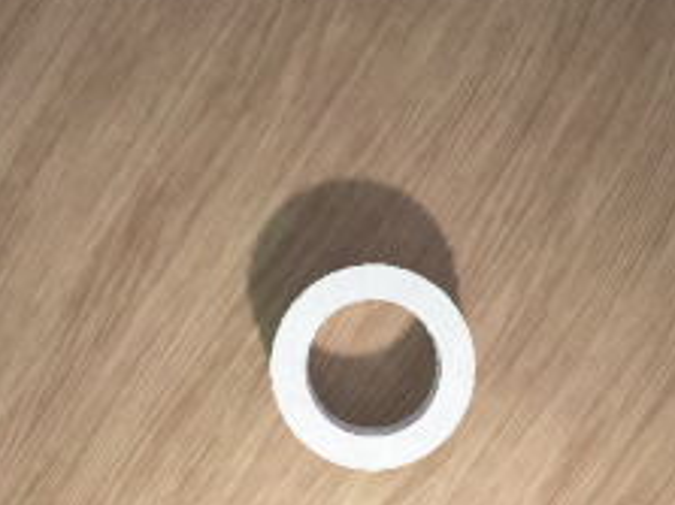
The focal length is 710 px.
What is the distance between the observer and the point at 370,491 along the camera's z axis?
15.93 inches

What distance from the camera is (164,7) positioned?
16.44 inches

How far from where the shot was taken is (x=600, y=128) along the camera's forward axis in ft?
1.344

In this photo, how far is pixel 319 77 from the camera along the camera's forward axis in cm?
41.4

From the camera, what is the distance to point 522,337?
0.406 meters

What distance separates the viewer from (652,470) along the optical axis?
1.318ft

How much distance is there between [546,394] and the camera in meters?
0.405

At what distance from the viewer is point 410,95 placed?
0.413 m

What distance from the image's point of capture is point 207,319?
410 millimetres
